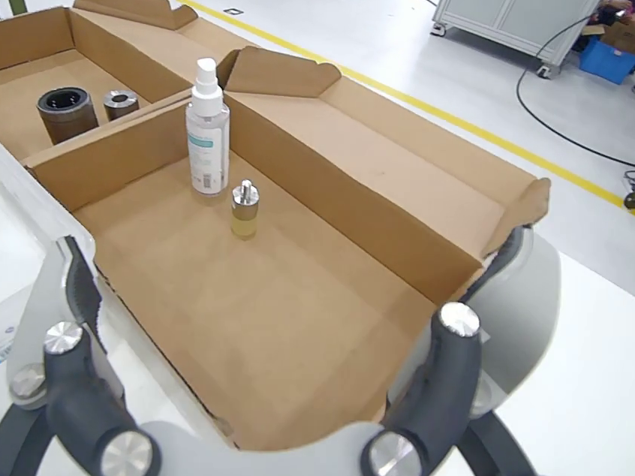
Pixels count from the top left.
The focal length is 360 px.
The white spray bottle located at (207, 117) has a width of 40 mm.
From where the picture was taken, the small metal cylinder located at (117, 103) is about 404 mm away.
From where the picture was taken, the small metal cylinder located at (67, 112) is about 354 mm away.
